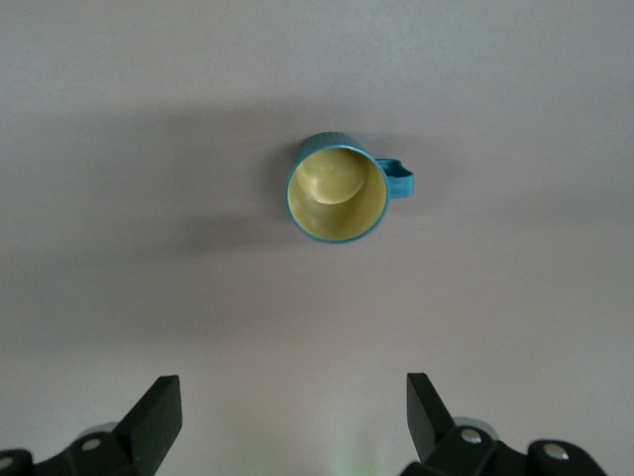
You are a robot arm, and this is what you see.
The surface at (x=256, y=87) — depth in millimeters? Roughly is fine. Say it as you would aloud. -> three hundred fifty-eight millimetres
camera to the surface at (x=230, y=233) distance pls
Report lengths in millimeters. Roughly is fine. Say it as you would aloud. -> four hundred fourteen millimetres
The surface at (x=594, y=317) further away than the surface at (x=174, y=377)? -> yes
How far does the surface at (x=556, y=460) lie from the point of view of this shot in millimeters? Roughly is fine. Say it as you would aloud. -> ninety-one millimetres
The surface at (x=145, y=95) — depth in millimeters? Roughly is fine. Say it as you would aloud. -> three hundred fifty-nine millimetres
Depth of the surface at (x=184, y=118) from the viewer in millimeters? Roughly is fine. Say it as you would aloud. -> three hundred sixty-seven millimetres
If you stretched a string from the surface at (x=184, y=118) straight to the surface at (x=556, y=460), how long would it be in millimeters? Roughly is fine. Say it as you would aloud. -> three hundred seventy-four millimetres
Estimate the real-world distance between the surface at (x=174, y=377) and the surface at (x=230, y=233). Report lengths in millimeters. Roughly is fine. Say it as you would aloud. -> two hundred seventy-seven millimetres
